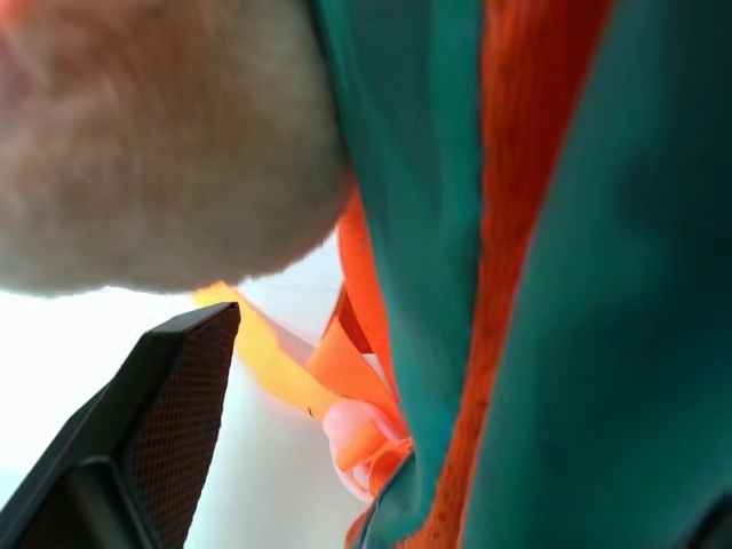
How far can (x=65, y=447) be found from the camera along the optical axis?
0.060 meters

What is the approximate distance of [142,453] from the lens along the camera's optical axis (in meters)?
0.061

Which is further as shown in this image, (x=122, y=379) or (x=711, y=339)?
(x=122, y=379)

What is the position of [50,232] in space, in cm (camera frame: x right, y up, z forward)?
(-4.0, 0.5, 5.8)

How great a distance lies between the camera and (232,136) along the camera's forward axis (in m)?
0.059

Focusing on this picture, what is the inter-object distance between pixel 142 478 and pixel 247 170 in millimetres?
45

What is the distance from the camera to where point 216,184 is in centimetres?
6.1

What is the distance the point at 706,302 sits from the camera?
0.044m

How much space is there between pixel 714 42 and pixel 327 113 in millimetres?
44

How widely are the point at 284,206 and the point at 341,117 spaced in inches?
0.61

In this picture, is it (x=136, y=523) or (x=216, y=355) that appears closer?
(x=136, y=523)

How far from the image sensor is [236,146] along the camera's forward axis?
0.060m

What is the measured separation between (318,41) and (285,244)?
0.096 ft

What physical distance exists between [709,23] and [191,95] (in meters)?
0.054

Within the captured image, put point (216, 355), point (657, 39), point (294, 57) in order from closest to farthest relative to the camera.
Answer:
1. point (657, 39)
2. point (294, 57)
3. point (216, 355)

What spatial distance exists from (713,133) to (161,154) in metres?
0.060

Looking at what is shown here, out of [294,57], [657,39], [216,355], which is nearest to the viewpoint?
[657,39]

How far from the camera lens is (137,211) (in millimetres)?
59

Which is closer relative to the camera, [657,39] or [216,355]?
[657,39]

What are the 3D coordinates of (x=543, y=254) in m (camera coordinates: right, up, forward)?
(0.020, 0.002, 0.049)

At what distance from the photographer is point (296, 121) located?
0.063m

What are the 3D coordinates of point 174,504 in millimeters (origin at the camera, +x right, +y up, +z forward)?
(-28, -35, 68)

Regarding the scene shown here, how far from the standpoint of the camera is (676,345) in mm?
46
